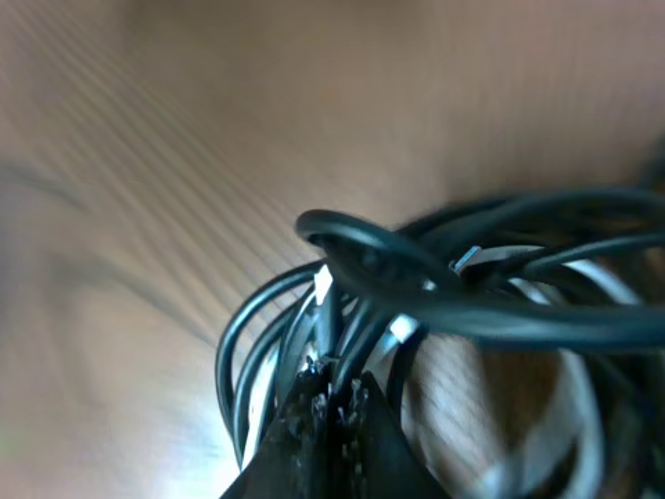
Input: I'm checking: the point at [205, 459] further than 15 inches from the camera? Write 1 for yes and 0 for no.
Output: 0
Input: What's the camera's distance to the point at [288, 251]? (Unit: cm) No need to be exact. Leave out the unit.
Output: 18
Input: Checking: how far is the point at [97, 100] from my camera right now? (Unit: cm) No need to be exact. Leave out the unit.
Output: 22
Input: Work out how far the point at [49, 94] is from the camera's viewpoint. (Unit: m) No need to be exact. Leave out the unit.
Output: 0.23
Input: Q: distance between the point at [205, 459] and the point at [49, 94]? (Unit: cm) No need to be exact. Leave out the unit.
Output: 20
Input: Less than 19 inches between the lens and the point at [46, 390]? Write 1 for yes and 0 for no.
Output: 1
